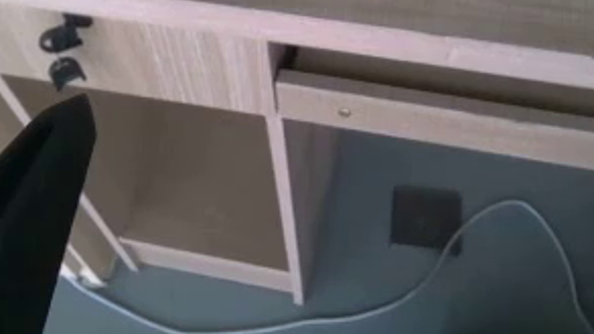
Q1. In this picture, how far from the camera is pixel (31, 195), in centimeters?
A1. 9.7 cm.

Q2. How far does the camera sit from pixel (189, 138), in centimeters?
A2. 105.5 cm.

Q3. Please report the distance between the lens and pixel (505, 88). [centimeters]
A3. 50.6 cm.

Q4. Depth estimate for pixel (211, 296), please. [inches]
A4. 42.0 in.

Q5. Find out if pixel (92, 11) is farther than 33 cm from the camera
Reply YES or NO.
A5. YES.

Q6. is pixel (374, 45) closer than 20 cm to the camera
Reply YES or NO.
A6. NO.

